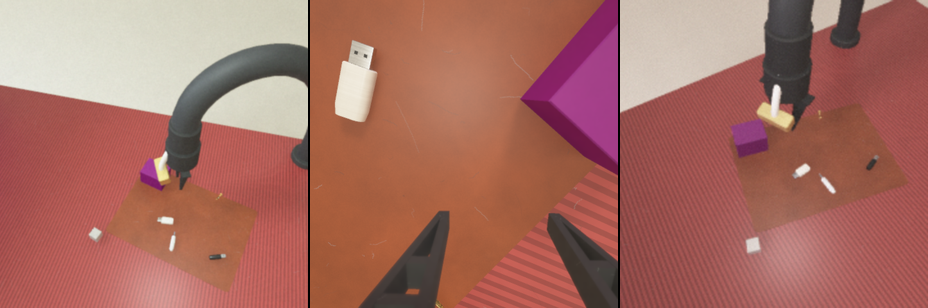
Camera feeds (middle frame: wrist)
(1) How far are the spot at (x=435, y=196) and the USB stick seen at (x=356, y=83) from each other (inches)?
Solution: 3.3 in
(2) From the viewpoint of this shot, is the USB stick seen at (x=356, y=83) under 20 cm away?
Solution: yes
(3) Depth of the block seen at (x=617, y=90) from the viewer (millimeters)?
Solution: 75 mm
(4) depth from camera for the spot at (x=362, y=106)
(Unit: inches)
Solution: 5.0 in
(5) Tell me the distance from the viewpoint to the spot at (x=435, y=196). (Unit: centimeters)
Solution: 14.9 cm
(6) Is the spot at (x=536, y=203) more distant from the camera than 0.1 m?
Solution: yes
